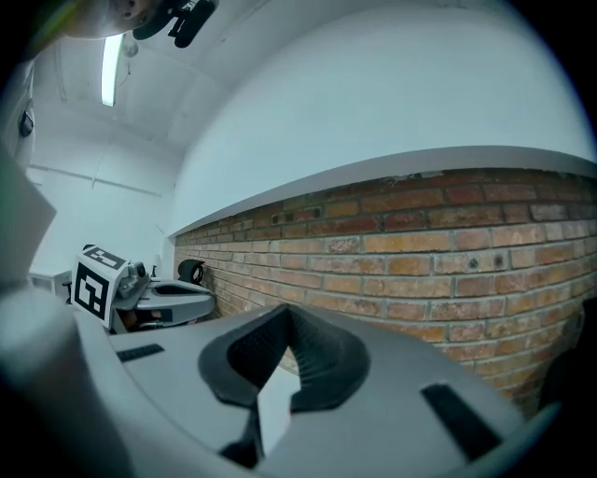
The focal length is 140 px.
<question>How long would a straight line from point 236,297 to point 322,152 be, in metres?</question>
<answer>roughly 0.729 metres</answer>
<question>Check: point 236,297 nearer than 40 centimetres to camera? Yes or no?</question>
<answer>no</answer>
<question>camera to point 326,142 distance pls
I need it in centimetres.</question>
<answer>roughly 31.5 centimetres</answer>
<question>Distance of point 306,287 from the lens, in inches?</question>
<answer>roughly 17.9 inches</answer>
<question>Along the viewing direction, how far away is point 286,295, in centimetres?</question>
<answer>roughly 49.5 centimetres</answer>
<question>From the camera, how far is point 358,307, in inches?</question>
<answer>roughly 13.9 inches</answer>
